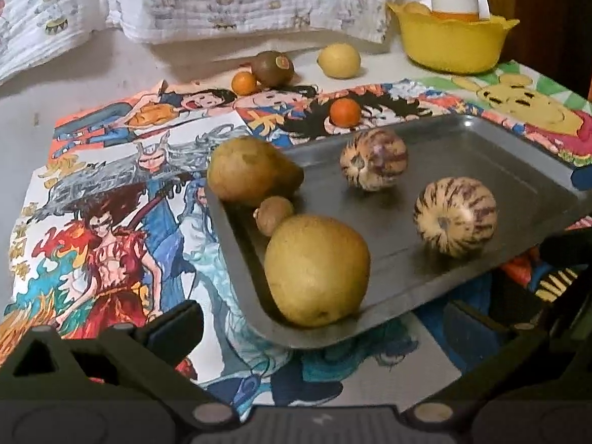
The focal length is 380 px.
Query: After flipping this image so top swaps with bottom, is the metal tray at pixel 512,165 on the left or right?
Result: Right
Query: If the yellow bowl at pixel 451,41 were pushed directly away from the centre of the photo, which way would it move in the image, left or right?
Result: Right
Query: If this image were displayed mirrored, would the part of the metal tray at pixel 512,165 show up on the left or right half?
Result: Left
